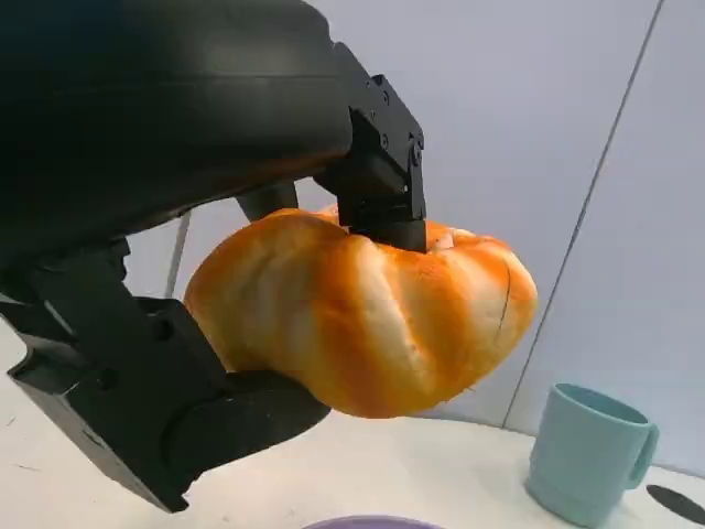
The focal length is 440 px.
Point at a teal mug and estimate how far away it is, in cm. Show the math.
Pixel: (584, 468)
Opposite edges: (536, 442), (643, 477)
Span in the image = sqrt((643 - 536)^2 + (477 - 442)^2) = 113 px
Actual span ≈ 9.6 cm
Distance = focal length * actual span / span in the image = 440 * 9.6 / 113 = 37.4 cm
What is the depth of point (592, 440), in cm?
35.3
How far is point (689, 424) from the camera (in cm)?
51.6
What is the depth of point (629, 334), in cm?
48.9
